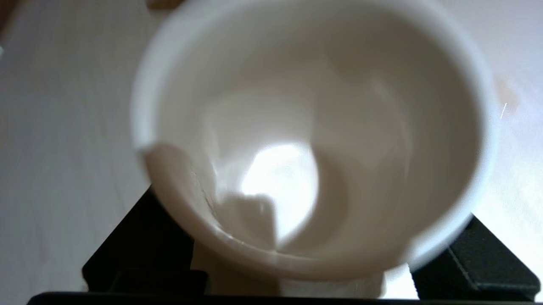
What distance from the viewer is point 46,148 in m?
0.192

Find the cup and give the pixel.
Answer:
(314, 140)

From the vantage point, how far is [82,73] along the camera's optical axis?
0.218m

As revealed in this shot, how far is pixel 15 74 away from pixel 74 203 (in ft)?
0.431

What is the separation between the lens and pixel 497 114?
0.654 feet

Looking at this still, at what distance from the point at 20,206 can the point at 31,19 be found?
175 mm

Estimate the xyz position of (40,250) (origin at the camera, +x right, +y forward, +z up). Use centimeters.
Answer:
(-13.9, 16.3, -5.6)

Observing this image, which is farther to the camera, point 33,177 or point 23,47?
point 23,47

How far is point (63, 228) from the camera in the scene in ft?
0.553

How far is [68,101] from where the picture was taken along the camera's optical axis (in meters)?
0.207

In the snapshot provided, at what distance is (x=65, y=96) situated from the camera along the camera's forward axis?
209 millimetres

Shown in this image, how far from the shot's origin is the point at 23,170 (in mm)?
185

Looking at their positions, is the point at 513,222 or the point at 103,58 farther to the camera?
the point at 103,58

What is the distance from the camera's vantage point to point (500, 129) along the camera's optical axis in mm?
194

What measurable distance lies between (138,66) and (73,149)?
0.080m

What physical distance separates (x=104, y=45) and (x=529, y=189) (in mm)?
333

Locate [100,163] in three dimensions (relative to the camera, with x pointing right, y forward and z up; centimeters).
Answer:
(-11.7, 18.6, -0.5)
